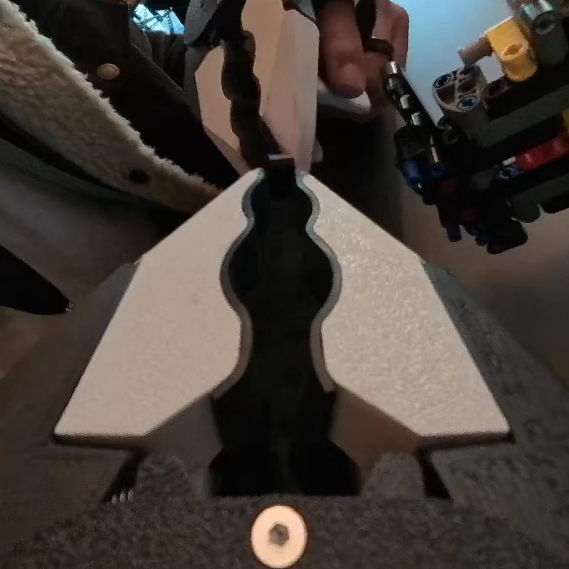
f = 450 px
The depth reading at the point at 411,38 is thirty-three centimetres.
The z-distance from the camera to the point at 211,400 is seven centimetres.
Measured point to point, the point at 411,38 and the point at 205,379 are thirty-five centimetres apart.
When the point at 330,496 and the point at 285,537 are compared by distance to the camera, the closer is the point at 285,537.
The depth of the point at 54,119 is twenty-five centimetres.
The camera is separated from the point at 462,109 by thirteen centimetres.
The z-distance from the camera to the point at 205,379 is seven centimetres.
